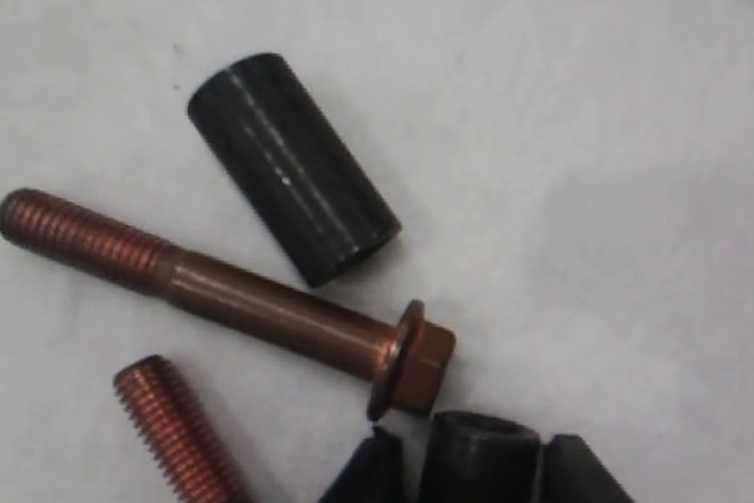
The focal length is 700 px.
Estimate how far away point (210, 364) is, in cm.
11.9
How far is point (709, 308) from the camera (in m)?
0.127
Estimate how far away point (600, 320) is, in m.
0.126
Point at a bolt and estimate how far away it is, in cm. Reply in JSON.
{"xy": [233, 292], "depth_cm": 10.9}
